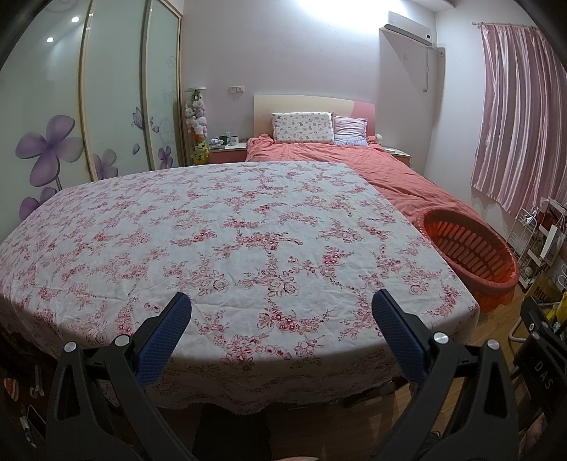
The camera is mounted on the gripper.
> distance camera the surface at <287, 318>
19.5 centimeters
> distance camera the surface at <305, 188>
46.7 centimeters
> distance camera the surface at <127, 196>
43.9 centimeters
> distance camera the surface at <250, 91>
212.6 centimeters
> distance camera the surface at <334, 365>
16.6 centimeters
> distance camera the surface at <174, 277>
23.1 centimeters
